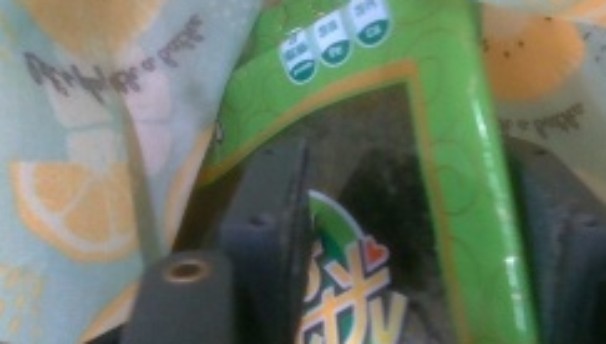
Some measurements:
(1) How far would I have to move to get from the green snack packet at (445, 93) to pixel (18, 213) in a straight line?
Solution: Estimated: 8.1 cm.
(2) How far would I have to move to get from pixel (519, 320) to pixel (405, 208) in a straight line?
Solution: Estimated: 2.5 cm.
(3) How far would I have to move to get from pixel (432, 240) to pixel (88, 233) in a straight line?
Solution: Estimated: 7.1 cm.
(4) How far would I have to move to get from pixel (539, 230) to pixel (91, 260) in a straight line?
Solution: Estimated: 8.7 cm.
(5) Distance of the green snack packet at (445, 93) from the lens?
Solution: Roughly 8.7 cm from the viewpoint.
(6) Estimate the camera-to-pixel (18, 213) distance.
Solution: About 10.6 cm.
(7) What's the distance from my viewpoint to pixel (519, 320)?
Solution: Pixel (519, 320) sits about 7.6 cm away.
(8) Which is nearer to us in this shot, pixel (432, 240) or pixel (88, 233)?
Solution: It looks like pixel (432, 240) is nearer.
